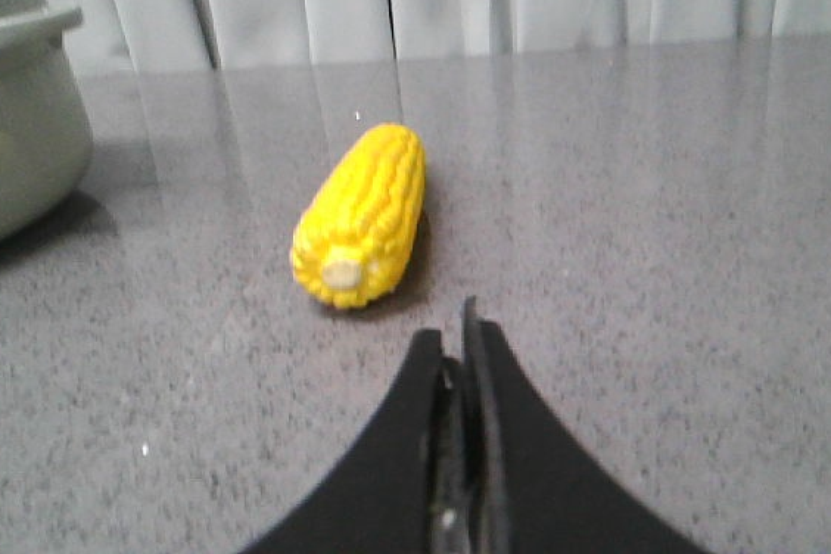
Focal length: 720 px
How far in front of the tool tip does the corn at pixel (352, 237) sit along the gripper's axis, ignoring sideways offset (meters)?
about 0.169 m
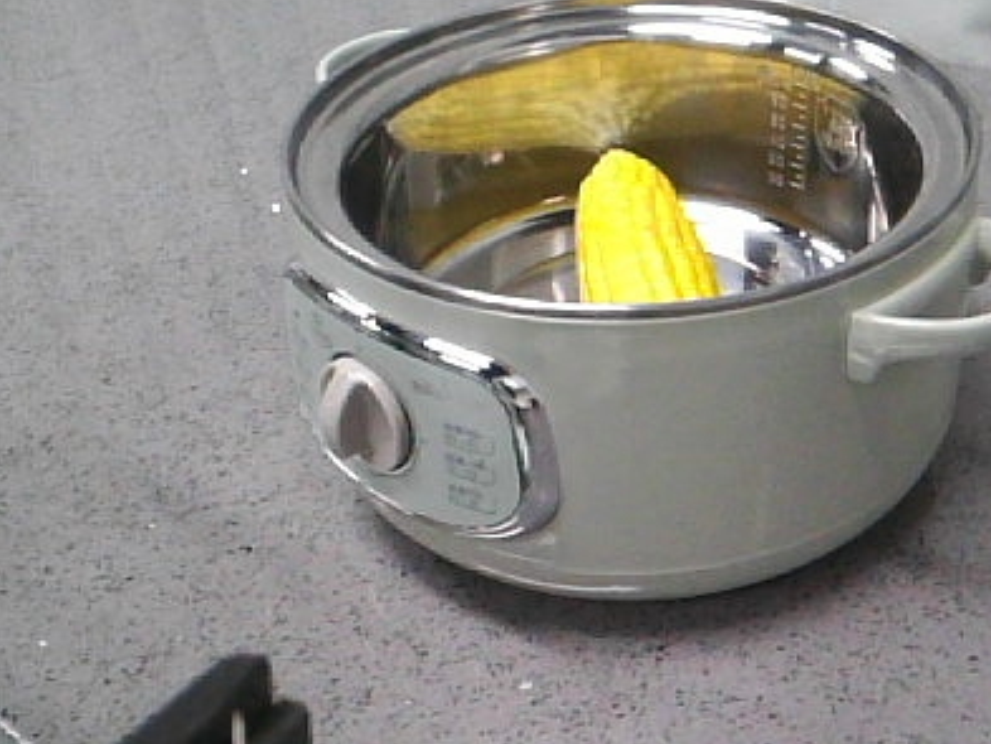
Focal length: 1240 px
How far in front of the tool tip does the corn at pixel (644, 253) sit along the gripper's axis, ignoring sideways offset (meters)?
about 0.328 m
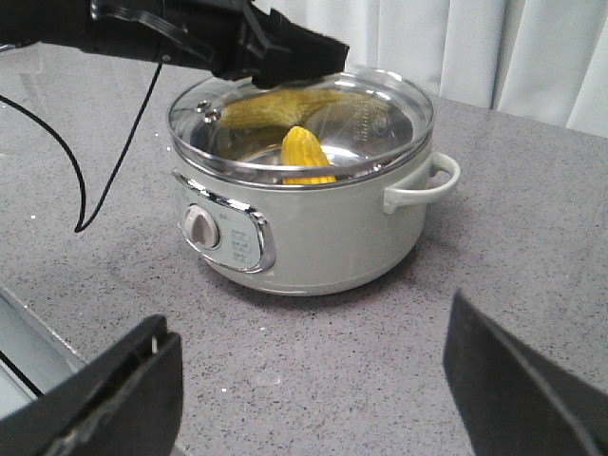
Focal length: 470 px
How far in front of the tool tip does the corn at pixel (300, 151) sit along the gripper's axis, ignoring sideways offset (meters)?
about 0.354 m
